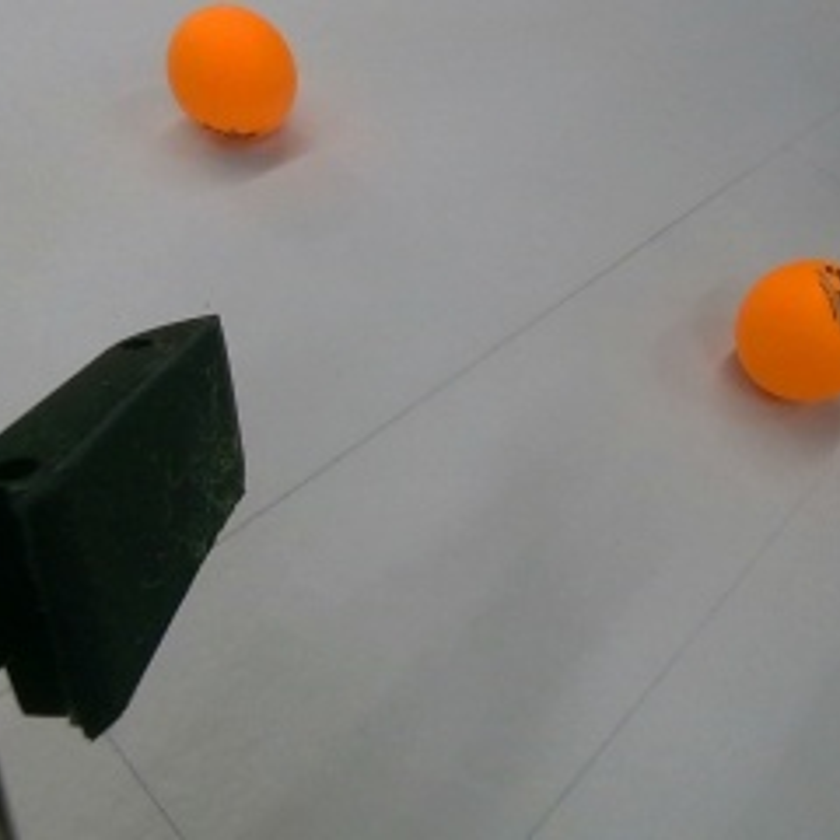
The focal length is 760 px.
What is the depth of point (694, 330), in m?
0.238
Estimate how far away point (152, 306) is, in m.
0.209
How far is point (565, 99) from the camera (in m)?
0.308
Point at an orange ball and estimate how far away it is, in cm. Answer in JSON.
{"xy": [810, 323], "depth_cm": 19.9}
